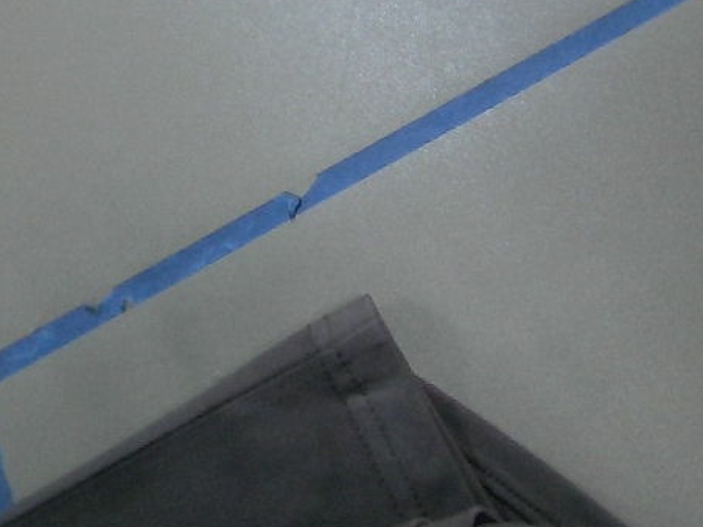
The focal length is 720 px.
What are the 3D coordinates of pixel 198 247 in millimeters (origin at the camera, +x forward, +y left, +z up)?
(247, 53, 5)

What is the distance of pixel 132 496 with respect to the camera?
22.6cm

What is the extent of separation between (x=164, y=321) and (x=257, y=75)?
0.096 metres

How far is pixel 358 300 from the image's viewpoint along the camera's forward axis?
23.2cm

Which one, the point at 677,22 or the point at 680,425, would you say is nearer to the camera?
the point at 680,425

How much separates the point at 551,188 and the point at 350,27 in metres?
0.097

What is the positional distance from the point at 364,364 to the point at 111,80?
14.9 cm

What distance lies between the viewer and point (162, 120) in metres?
0.266

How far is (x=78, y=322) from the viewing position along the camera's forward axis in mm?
247

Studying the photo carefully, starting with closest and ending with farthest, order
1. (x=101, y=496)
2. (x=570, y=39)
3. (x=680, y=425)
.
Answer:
(x=680, y=425) < (x=101, y=496) < (x=570, y=39)

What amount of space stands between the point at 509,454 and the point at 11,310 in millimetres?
173

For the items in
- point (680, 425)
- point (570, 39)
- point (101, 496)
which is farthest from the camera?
point (570, 39)

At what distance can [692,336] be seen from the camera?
212 millimetres

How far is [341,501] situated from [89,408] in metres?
0.088

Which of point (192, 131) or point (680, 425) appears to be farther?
point (192, 131)

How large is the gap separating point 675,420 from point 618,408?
0.052 ft

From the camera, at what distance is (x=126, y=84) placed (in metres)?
0.274

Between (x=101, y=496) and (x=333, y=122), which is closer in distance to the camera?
(x=101, y=496)

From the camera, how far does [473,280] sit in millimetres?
228

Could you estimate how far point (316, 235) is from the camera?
0.791ft

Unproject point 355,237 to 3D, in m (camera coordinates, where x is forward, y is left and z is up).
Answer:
(0.239, -0.001, 0.009)

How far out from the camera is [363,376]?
0.224 m

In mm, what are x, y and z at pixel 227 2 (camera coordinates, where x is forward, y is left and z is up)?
(277, 48, 102)
